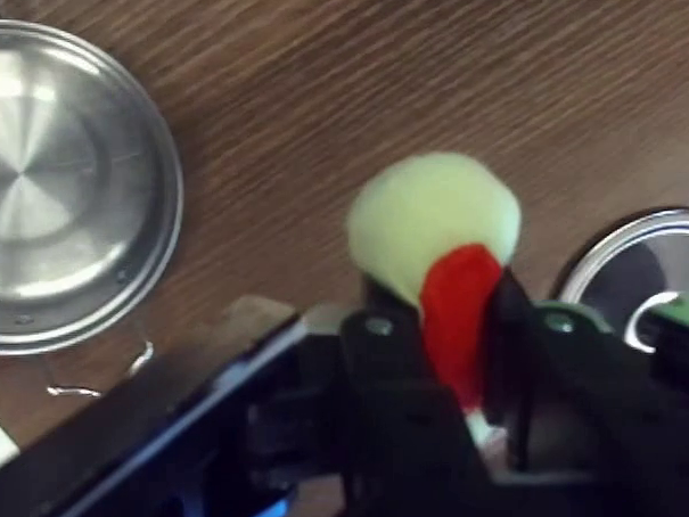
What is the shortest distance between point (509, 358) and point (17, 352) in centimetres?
18.3

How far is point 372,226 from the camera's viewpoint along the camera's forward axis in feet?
0.530

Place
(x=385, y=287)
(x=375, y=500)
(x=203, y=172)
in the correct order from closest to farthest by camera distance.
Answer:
(x=375, y=500) → (x=385, y=287) → (x=203, y=172)

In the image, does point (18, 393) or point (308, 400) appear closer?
point (308, 400)

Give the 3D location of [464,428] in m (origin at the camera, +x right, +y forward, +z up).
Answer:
(0.014, 0.098, -0.019)

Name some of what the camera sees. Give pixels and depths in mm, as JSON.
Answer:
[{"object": "plush toy", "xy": [433, 221], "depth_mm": 156}]

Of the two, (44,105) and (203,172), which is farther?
(203,172)

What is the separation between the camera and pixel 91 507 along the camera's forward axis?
0.089 m

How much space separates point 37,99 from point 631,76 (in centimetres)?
20.9

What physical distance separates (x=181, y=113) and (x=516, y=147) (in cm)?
12.2

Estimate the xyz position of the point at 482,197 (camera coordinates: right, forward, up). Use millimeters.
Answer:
(26, 160, 12)

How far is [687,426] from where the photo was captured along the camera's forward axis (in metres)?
0.101

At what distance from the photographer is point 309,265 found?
30.4 centimetres

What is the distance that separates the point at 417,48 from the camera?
289 mm

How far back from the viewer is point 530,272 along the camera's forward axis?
32.4cm

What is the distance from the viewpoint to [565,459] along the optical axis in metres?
0.109

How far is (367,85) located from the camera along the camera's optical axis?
0.947ft

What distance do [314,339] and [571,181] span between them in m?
0.215
